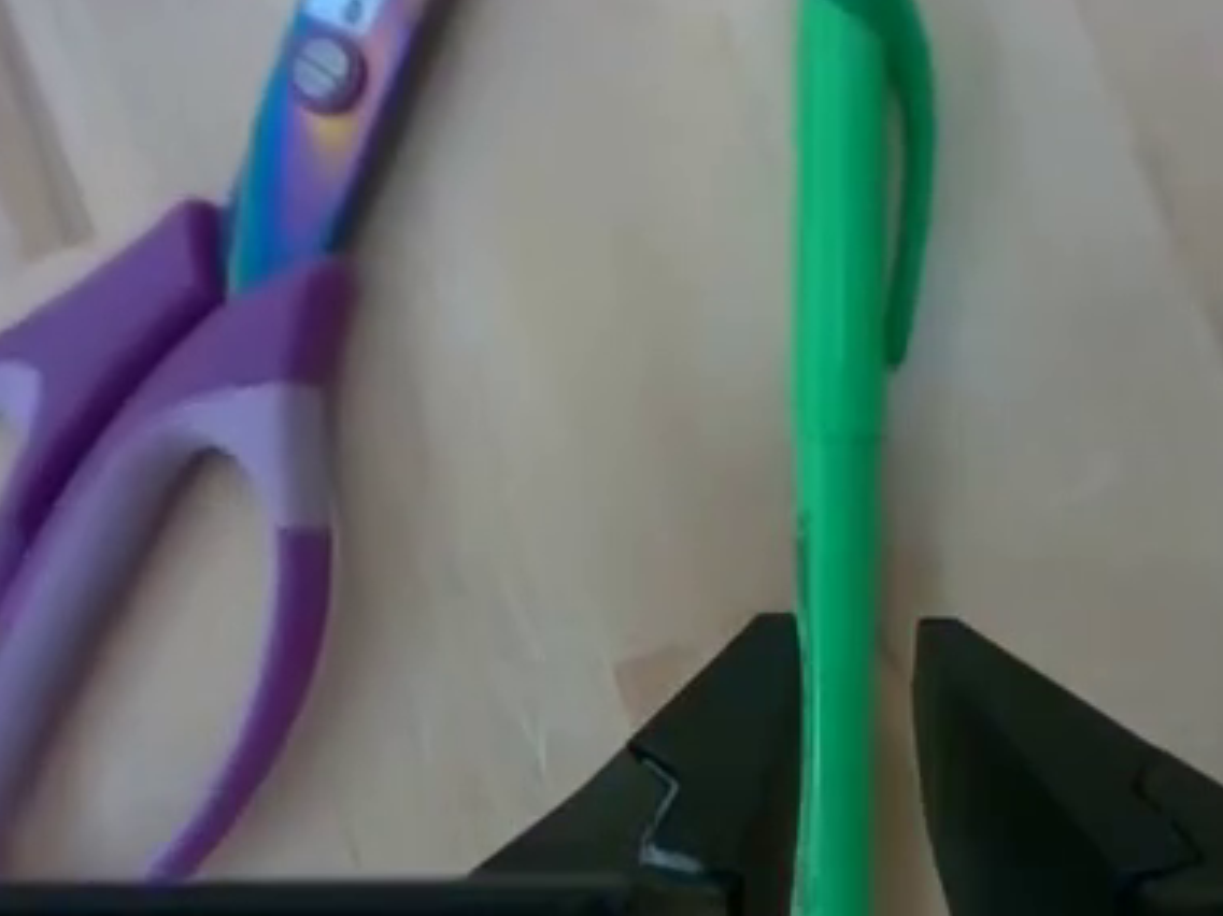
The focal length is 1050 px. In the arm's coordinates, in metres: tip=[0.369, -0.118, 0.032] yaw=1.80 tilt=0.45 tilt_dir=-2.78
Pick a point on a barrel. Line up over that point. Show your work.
Barrel: pixel (840, 578)
Where the gripper would land: (854, 649)
Offset right in the picture ≈ -0.002 m
Offset up in the picture ≈ 0.009 m
Picture right, in the arm's axes = (cos(yaw), sin(yaw)) = (cos(1.80), sin(1.80)) = (-0.227, 0.974)
Picture up, in the arm's axes = (-sin(yaw), cos(yaw)) = (-0.974, -0.227)
Move = offset right × picture right + offset up × picture up = -0.002 × (-0.227, 0.974) + 0.009 × (-0.974, -0.227) = (-0.008, -0.004) m
Target = tip + move = (0.369, -0.118) + (-0.008, -0.004) = (0.361, -0.122) m
Distance to move = √((-0.008)² + (-0.004)²) = 0.009 m
Lined up already (within 0.02 m)? 0.009 < 0.02, so yes
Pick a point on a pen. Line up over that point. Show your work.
Pen: pixel (850, 275)
Where the gripper would land: (854, 649)
Offset right in the picture ≈ -0.001 m
Offset up in the picture ≈ 0.045 m
Picture right, in the arm's axes = (cos(yaw), sin(yaw)) = (cos(1.80), sin(1.80)) = (-0.227, 0.974)
Picture up, in the arm's axes = (-sin(yaw), cos(yaw)) = (-0.974, -0.227)
Move = offset right × picture right + offset up × picture up = -0.001 × (-0.227, 0.974) + 0.045 × (-0.974, -0.227) = (-0.044, -0.011) m
Target = tip + move = (0.369, -0.118) + (-0.044, -0.011) = (0.325, -0.129) m
Distance to move = √((-0.044)² + (-0.011)²) = 0.045 m
Lined up already (within 0.02 m)? 0.045 ≥ 0.02, so no
